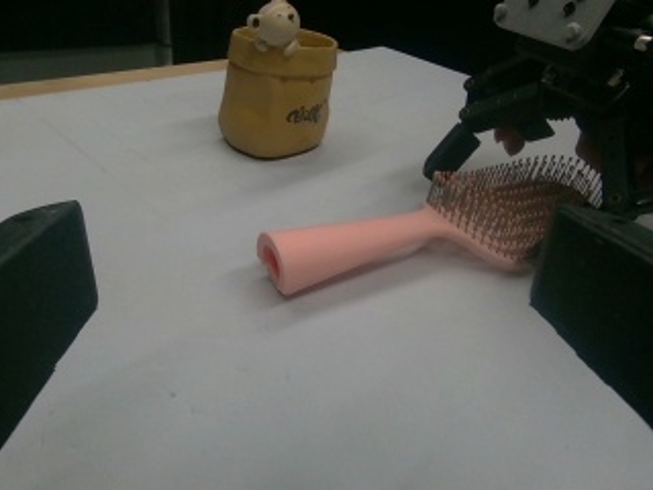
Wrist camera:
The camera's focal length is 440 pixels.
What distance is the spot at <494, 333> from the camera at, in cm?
It's 21.3 cm away.
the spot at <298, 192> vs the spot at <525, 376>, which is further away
The farther one is the spot at <298, 192>.
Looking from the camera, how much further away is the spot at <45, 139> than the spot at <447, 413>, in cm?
12.6 cm more distance.
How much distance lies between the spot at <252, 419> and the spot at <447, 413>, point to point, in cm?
My estimate is 7.4 cm.
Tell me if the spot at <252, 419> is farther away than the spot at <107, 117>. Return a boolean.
False
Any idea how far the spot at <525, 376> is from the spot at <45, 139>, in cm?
approx 32.8 cm
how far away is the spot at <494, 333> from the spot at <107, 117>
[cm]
Roughly 32.1 cm.
